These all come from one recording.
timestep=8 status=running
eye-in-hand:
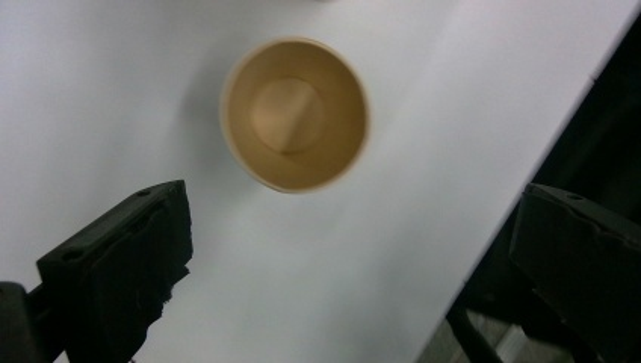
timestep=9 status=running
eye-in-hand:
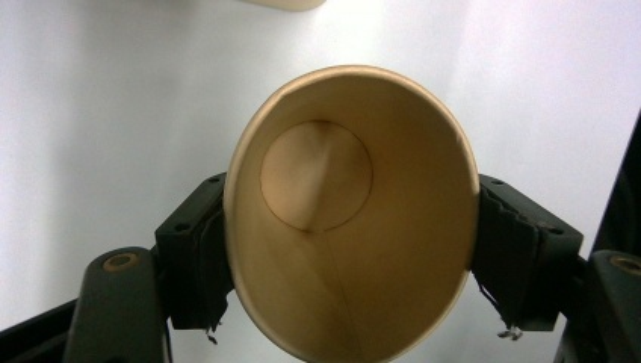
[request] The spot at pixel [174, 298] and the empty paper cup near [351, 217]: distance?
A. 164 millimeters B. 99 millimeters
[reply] B.
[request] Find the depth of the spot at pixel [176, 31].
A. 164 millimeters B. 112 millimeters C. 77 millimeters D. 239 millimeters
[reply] A.
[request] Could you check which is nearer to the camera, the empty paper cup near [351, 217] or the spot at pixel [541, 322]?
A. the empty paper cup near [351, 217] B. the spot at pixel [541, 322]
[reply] B.
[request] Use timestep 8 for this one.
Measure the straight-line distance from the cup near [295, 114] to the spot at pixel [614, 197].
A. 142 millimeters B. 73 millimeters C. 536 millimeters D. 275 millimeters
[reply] D.
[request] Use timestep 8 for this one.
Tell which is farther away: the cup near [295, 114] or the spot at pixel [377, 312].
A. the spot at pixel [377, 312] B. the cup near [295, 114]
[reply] A.
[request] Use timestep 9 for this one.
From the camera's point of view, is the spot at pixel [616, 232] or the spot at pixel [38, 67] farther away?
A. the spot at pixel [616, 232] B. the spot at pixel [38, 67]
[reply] A.
